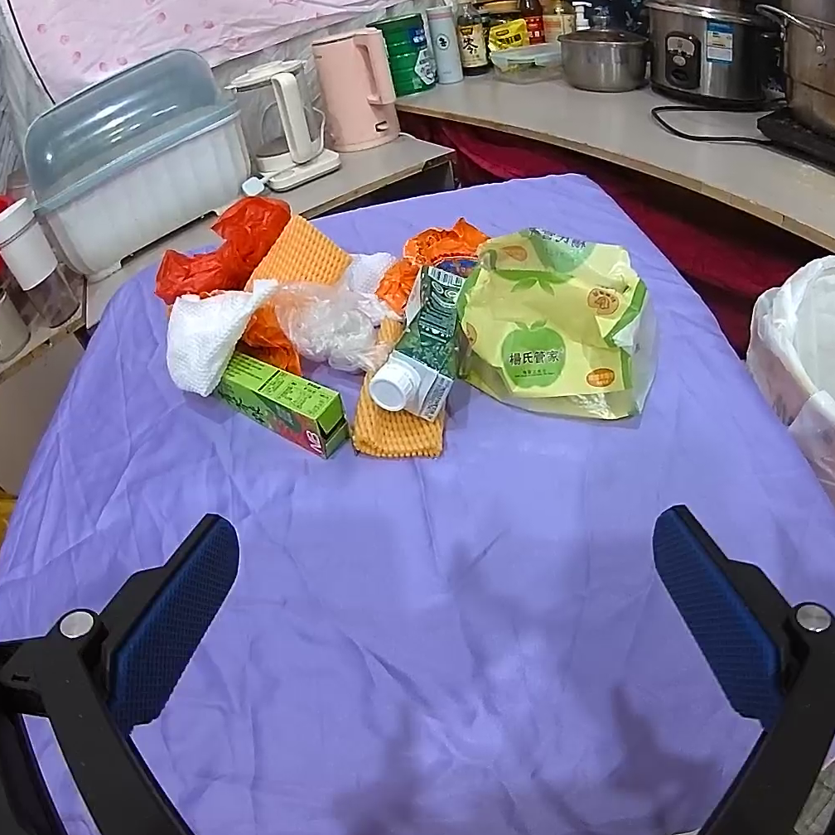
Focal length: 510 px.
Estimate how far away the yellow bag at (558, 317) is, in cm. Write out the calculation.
True span ≈ 12.9 cm
Edge pixels: (547, 413), (568, 237)
Span in the image = √((568 − 547)² + (413 − 237)²) = 177 px
Depth = focal length × true span / span in the image = 510 × 12.9 / 177 = 37.2 cm
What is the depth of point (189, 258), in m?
0.46
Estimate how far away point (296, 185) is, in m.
0.85
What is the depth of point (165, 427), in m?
0.40
